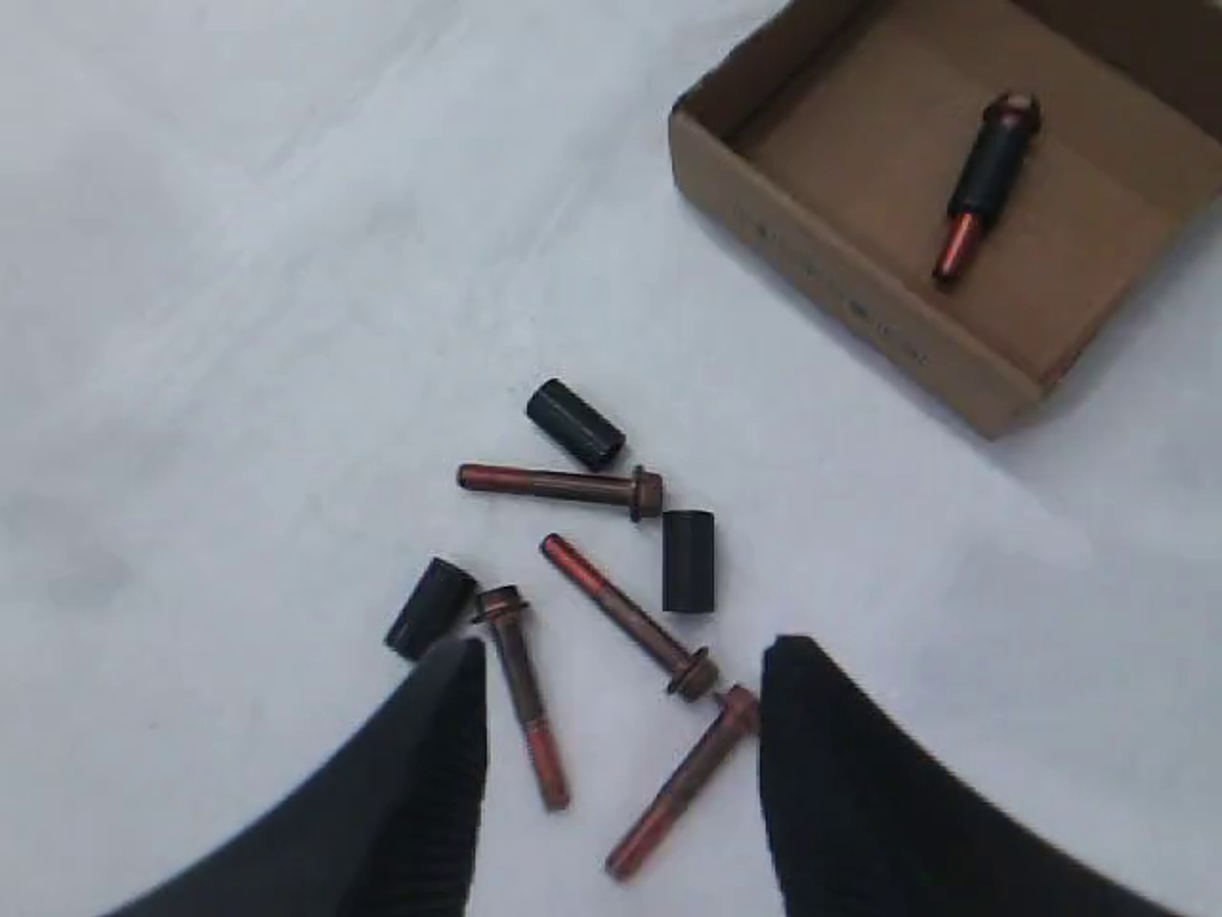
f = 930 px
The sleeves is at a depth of 12 inches.
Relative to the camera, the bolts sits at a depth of 13 inches.
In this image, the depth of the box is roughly 13 inches.
